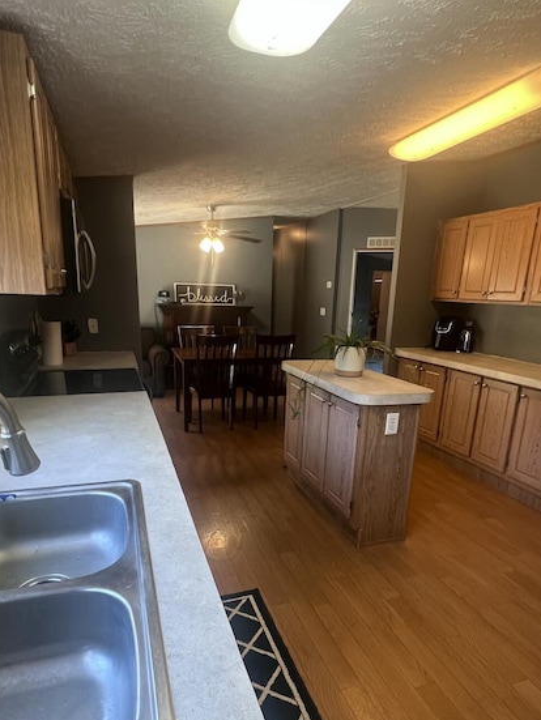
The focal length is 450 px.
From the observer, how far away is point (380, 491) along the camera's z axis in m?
2.50

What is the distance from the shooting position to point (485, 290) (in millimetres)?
3875

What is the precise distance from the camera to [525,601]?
80.7 inches

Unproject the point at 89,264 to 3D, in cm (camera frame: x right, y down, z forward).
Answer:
(-126, -63, 323)

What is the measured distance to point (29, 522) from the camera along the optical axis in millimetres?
1098

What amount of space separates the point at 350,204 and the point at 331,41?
4775mm

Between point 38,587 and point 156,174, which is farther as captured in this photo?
point 156,174

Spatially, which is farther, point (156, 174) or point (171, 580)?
point (156, 174)

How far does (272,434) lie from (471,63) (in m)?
3.24

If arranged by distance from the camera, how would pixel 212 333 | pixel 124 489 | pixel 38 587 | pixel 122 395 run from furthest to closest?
pixel 212 333 → pixel 122 395 → pixel 124 489 → pixel 38 587

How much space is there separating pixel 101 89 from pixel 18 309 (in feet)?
4.19

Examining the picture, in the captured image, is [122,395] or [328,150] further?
[328,150]

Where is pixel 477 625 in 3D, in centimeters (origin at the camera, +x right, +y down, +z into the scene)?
(93, 120, 187)

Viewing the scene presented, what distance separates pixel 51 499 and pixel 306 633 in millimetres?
1290

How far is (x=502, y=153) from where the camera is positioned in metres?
4.10

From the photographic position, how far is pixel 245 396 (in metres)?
4.90

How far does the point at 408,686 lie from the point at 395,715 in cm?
15

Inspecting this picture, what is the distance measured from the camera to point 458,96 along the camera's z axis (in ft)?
8.79

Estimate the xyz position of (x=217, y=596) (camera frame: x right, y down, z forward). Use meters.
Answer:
(-0.10, 0.44, 0.76)

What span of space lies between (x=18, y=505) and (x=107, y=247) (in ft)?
10.9

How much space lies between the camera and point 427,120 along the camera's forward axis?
3.06 metres

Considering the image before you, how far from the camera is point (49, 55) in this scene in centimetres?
205

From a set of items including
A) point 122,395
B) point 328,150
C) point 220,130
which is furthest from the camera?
point 328,150
